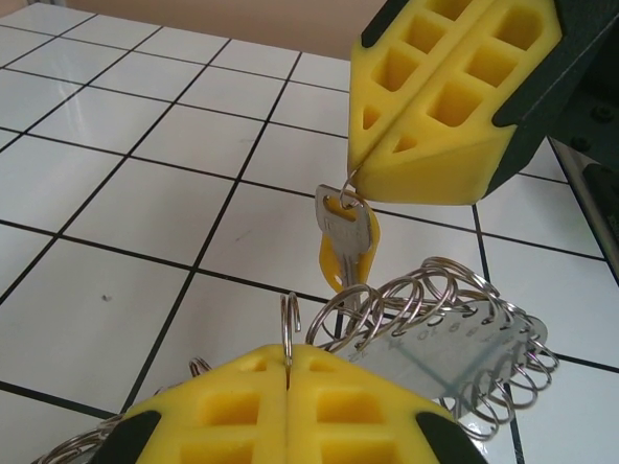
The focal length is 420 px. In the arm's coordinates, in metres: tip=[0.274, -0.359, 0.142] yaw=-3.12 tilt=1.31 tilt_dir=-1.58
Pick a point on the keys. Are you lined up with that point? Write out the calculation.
Keys: at (345, 236)
Where the gripper would land if it went straight down: below the image
Offset right in the image ≈ 0.019 m
Offset up in the image ≈ 0.047 m
Image right, in the arm's axes = (cos(yaw), sin(yaw)) = (cos(-3.12), sin(-3.12)) = (-1.000, -0.022)
Image up, in the arm's axes = (-sin(yaw), cos(yaw)) = (0.022, -1.000)
Move = offset right × image right + offset up × image up = 0.019 × (-1.000, -0.022) + 0.047 × (0.022, -1.000) = (-0.018, -0.047) m
New position = tip + move = (0.274, -0.359) + (-0.018, -0.047) = (0.256, -0.406) m
Distance to move = √((-0.018)² + (-0.047)²) = 0.050 m
Lined up (within 0.02 m)? 0.050 ≥ 0.02, so no
